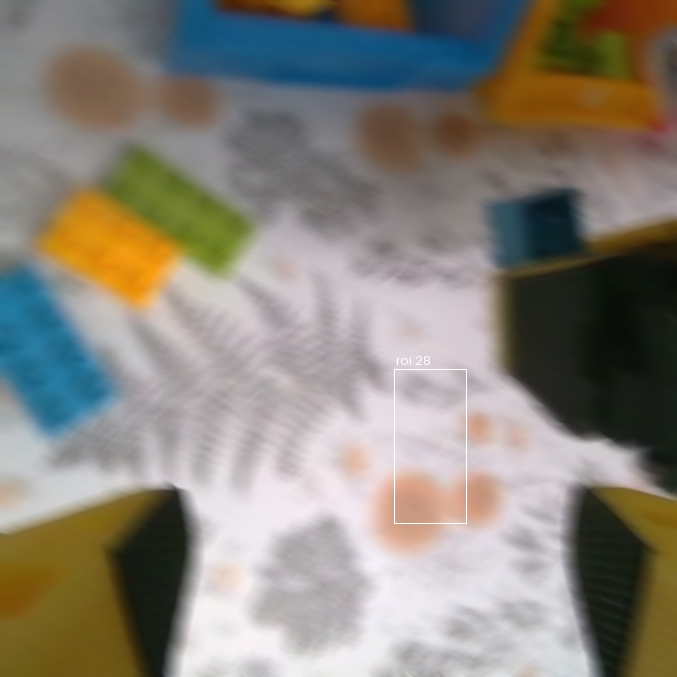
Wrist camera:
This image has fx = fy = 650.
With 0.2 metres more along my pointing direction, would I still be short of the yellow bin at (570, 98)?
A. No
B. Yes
B. Yes
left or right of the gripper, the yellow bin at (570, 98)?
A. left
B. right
B. right
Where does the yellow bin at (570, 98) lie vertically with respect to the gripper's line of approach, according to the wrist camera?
0.007 metres up
